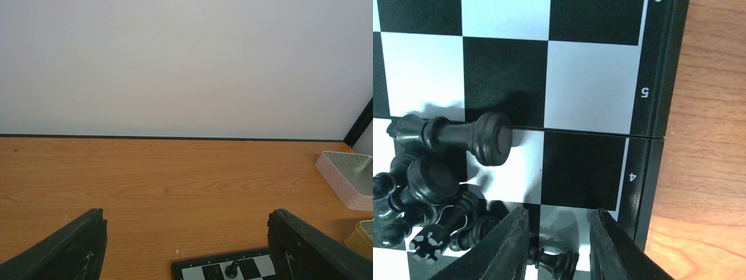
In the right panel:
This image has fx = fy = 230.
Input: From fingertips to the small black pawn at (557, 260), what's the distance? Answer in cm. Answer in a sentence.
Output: From the end effector fingertips to the small black pawn at (557, 260) it is 1.9 cm.
